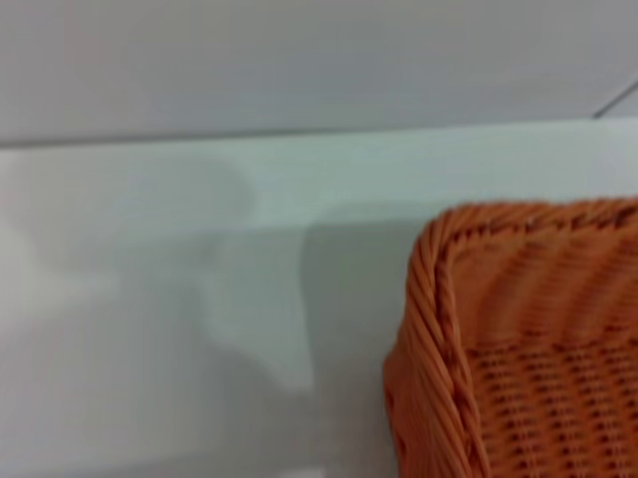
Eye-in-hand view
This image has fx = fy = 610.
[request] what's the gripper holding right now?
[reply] nothing that can be seen
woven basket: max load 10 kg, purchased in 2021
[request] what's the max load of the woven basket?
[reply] 10 kg
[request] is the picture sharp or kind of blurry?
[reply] it's kind of blurry, with soft edges all over.
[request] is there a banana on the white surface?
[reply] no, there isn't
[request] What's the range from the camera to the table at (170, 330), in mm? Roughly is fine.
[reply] About 290 mm
